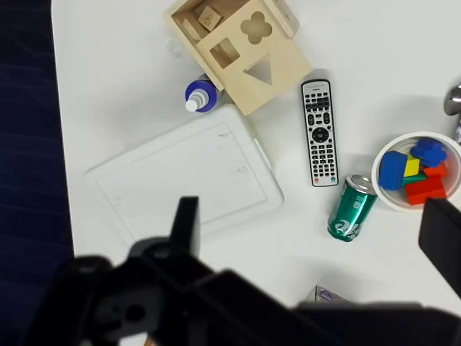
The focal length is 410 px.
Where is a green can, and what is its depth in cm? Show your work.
Location: (351, 210)
Opposite edges: (339, 239), (366, 177)
Apparent span = sqrt((366 - 339)^2 + (239 - 177)^2) = 68 px
Actual span: about 12.9 cm
Depth = focal length * actual span / apparent span = 410 * 12.9 / 68 = 77.8 cm
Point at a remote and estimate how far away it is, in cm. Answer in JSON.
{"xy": [319, 131], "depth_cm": 76.6}
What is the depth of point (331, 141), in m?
0.77
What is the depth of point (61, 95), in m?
0.84
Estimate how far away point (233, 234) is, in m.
0.91
